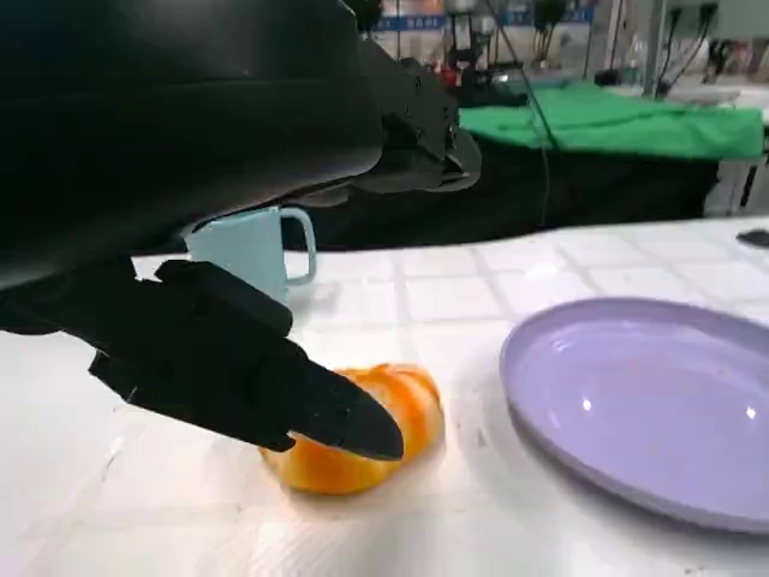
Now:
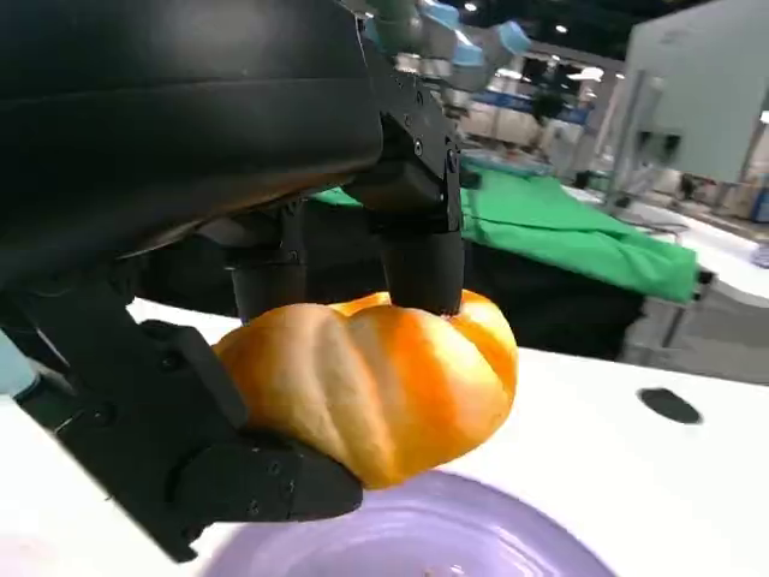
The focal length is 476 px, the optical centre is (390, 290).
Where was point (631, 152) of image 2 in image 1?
[663, 35]
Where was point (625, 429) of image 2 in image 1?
[738, 263]
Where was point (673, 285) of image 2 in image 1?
[744, 144]
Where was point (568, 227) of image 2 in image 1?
[631, 117]
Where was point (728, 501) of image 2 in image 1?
out of view
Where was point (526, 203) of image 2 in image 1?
[580, 107]
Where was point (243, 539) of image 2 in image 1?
[511, 357]
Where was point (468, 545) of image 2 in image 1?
[656, 343]
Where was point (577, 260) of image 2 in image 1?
[647, 143]
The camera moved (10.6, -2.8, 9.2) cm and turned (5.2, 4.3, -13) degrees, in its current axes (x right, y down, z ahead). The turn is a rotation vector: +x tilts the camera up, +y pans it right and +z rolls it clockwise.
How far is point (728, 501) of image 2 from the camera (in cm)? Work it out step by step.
In image 1: out of view, so can't triangulate
Estimated depth ~ 33.0 cm
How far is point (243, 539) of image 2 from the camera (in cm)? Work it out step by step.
In image 1: (511, 357)
Lens distortion: small
Corrected for the turn = (511, 357) rotated by (-5.2, -4.3, 13) degrees = (453, 422)
Disparity in x = 453 - 243 = 210 px
Pixels from centre = 453 - 390 = 63 px
Depth = (focal length * move right - pixels from centre * move ahead) / disparity = (476 * 10.6 - 63 * 9.2) / 210 = (5045.6 - 579.6) / 210 = 4466 / 210 = 21.3 cm
